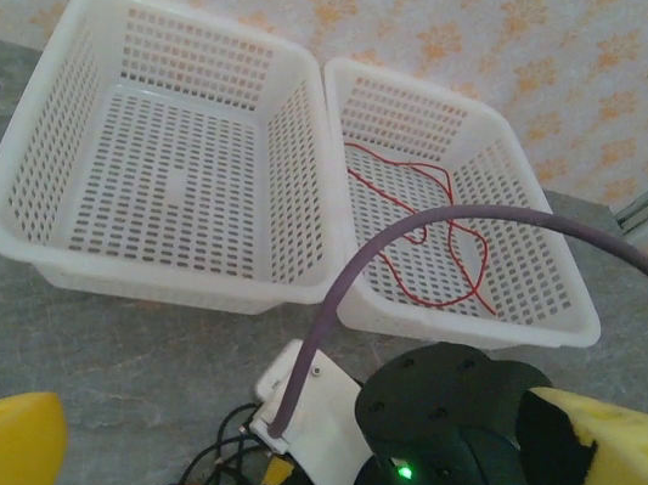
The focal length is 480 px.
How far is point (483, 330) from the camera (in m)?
0.392
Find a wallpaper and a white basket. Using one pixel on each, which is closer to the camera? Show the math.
Wallpaper: at (556, 35), depth ~ 56.5 cm
White basket: at (153, 175), depth ~ 49.8 cm
Comparison: 49.8 < 56.5
Closer: white basket
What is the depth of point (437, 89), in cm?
61.2
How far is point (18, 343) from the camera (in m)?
0.365
